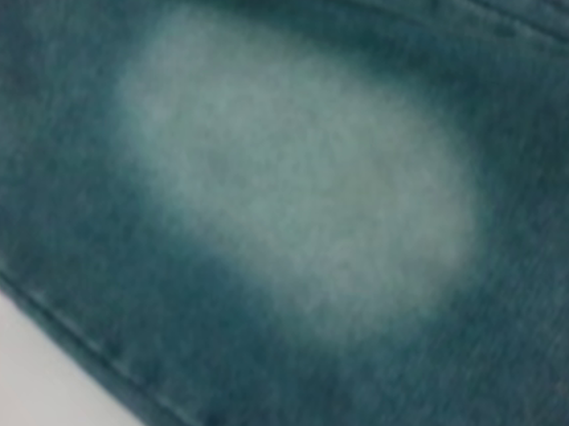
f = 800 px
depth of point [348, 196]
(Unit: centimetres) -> It's about 29.2 centimetres away.
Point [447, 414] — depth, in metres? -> 0.255 metres from the camera.
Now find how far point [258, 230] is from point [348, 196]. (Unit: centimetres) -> It comes to 3.7 centimetres.
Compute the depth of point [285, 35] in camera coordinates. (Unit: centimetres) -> I'd estimate 32.6 centimetres.
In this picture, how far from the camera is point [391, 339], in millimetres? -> Close to 269 millimetres.
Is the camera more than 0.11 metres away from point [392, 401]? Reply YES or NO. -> YES
